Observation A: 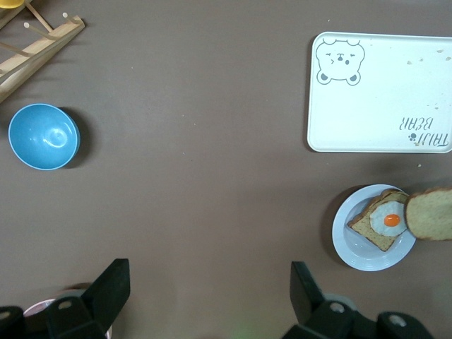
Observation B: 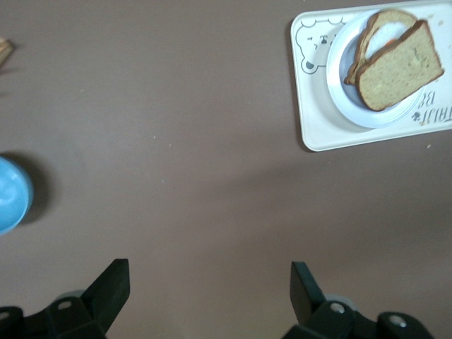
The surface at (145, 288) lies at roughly 21.6 in from the camera.
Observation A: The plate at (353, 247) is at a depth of 26.6 in.
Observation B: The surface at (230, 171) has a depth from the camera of 21.5 in.
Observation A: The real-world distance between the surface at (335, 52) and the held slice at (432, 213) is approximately 16.0 in.
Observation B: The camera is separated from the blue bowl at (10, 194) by 18.8 in.
